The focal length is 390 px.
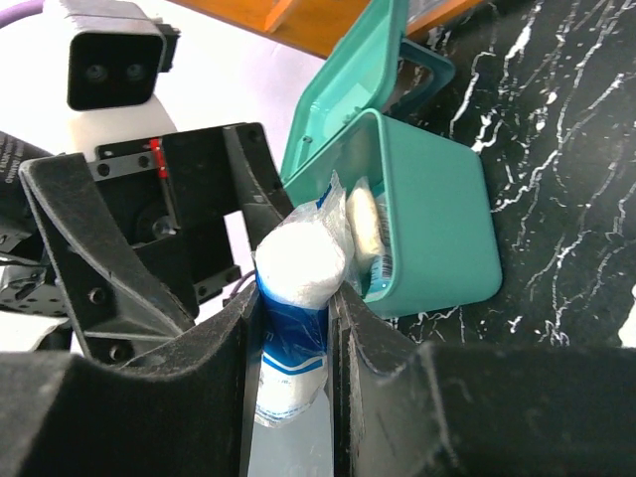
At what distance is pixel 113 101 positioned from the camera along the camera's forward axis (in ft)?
0.618

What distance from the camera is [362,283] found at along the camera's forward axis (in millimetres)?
415

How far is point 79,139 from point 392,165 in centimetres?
20.2

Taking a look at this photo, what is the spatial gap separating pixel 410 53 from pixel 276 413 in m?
0.353

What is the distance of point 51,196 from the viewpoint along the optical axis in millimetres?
147

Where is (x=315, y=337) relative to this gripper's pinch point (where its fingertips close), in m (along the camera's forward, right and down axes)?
(-0.018, 0.007, 0.015)

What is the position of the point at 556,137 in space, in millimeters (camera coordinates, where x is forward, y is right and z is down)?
(303, 186, -82)

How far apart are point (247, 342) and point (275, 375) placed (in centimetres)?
4.6

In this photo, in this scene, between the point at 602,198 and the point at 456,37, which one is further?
the point at 456,37

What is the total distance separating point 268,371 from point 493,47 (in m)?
0.372

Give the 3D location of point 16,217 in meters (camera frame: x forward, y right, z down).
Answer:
(0.209, -0.164, -0.014)

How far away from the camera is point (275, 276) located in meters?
0.120

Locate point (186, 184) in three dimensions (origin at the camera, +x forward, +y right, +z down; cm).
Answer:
(20.5, -6.9, -3.0)

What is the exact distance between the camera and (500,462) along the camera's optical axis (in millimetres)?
29

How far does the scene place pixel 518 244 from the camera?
0.322 metres

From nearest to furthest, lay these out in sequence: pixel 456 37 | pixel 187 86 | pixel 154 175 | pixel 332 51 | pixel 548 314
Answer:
pixel 154 175, pixel 548 314, pixel 456 37, pixel 332 51, pixel 187 86

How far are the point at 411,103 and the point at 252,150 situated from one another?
27.5 centimetres

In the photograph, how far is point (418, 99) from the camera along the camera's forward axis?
42.3cm

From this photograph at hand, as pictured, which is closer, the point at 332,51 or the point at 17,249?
the point at 17,249

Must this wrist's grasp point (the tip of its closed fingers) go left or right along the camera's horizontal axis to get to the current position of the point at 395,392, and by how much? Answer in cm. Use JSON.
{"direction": "right", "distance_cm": 1.7}

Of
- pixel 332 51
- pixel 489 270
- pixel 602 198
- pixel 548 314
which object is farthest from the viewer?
pixel 332 51

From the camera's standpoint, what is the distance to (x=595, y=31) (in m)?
0.286

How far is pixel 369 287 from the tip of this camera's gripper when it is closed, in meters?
0.270

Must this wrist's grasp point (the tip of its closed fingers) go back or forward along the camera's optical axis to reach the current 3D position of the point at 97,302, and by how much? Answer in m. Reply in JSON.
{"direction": "forward", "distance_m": 0.021}

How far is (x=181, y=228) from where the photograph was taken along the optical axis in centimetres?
20.5

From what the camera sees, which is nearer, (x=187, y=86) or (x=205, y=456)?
(x=205, y=456)

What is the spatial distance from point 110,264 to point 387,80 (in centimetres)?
26.3
